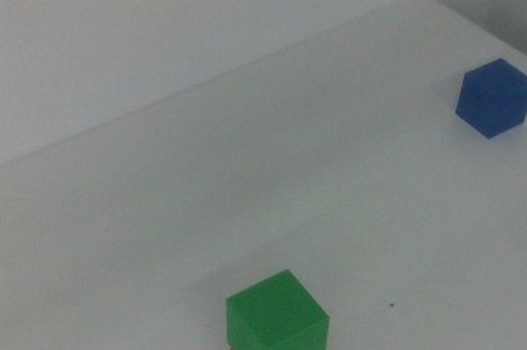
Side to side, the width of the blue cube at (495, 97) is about 0.073m.
